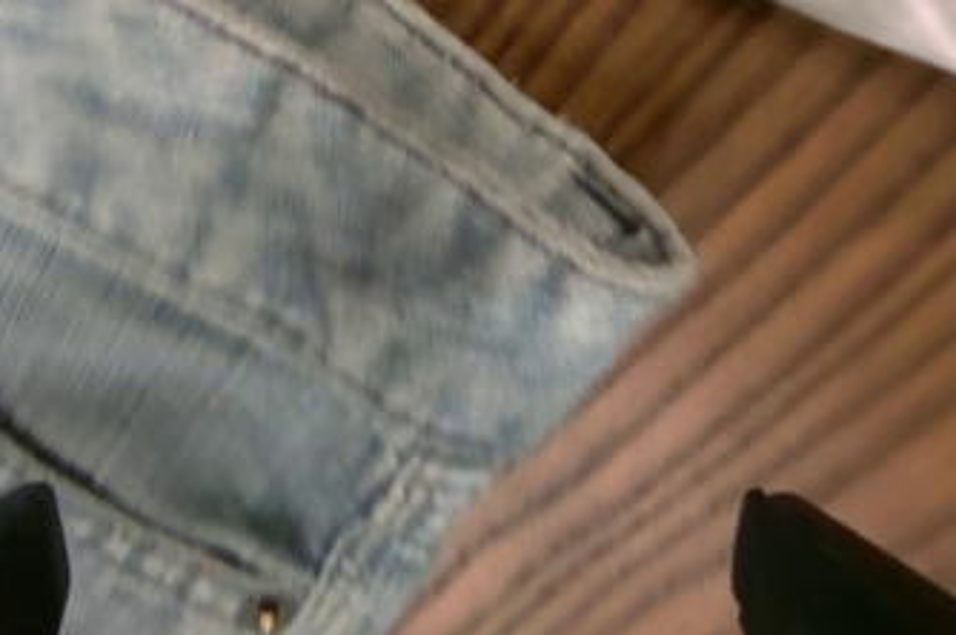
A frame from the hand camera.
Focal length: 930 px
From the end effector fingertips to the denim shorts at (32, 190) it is seven centimetres.
